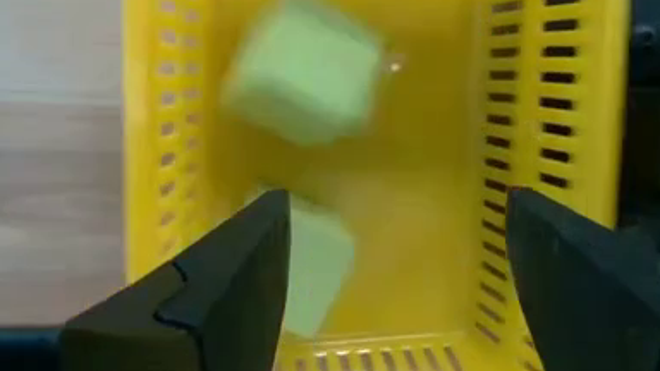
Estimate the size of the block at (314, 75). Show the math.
Physical size ≈ 3.8 cm
Endpoints: (245, 42), (372, 103)
Apparent size = √((372 − 245)² + (103 − 42)²) = 141 px
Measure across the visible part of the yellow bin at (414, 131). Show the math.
Physical size ≈ 11.8 cm
Endpoints: (125, 119), (620, 141)
Apparent size = √((620 − 125)² + (141 − 119)²) = 495 px
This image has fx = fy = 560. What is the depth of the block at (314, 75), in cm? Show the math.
Distance from the camera = focal length × physical size ÷ apparent size = 560 × 3.8 ÷ 141 = 15.1 cm
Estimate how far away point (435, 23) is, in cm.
18.3
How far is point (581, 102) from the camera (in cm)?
14.5
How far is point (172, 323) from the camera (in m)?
0.059
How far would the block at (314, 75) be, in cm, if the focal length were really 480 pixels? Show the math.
Distance from the camera = focal length × physical size ÷ apparent size = 480 × 3.8 ÷ 141 = 12.9 cm
